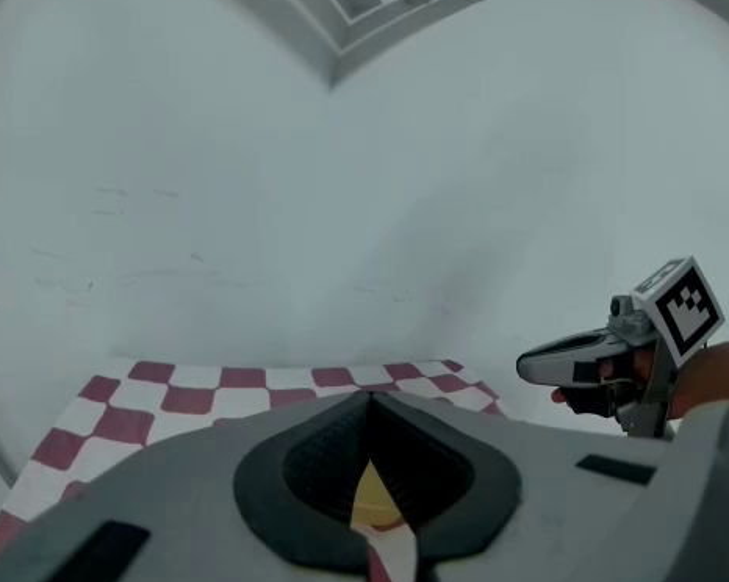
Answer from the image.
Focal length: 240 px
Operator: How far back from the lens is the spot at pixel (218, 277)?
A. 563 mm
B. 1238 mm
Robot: A
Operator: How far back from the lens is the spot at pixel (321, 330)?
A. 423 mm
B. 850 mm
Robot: B
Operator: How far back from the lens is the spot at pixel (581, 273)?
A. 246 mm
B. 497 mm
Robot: B
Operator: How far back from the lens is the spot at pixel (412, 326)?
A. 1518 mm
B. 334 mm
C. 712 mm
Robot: C
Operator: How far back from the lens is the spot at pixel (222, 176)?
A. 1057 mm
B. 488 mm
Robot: B
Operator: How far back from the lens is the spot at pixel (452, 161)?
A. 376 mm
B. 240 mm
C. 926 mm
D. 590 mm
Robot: D
